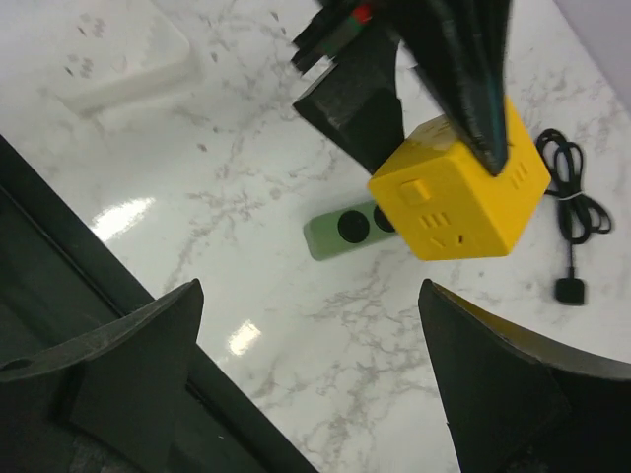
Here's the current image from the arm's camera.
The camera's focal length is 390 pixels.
Q1. Determine which of the white power strip at 123,64 and the green two-hole socket block at 345,230 is farther from the gripper's fingertips and name it.
A1. the white power strip

Q2. Would the cube at 460,192 require a move to the left to line up with the stationary gripper?
A2. yes

Q3. Suppose the gripper extends 0.07 metres forward. Do the fingertips end up beyond the point level with the cube at 460,192?
A3. yes

Q4. In the image, should the cube at 460,192 move up or down to reach the white power strip at 123,64?
A4. up

